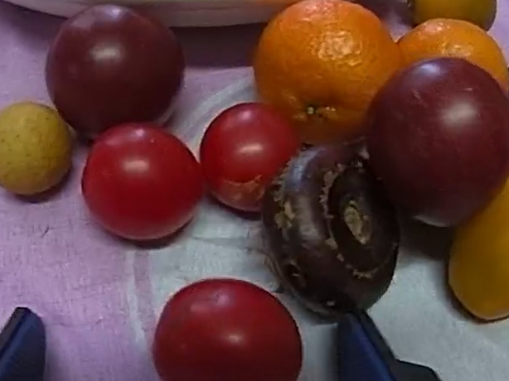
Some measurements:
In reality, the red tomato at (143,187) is 0.029 m wide.
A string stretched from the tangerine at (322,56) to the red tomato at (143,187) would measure 0.060 m.
